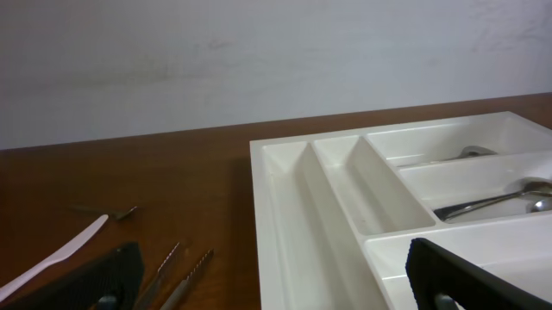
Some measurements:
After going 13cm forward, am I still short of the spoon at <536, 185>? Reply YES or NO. YES
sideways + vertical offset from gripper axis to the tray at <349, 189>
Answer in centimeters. You'd move 10.3cm to the right and 14.5cm down.
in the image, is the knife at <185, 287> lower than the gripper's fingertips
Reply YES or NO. YES.
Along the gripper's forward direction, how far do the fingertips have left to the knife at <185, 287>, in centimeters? 12.1cm along the approach axis.
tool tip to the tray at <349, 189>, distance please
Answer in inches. approx 12.6in
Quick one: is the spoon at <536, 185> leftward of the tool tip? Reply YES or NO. NO
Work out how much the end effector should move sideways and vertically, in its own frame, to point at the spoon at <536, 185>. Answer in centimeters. It's 33.9cm to the right and 12.2cm down.
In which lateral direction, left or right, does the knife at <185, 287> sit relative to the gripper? I'd say left.
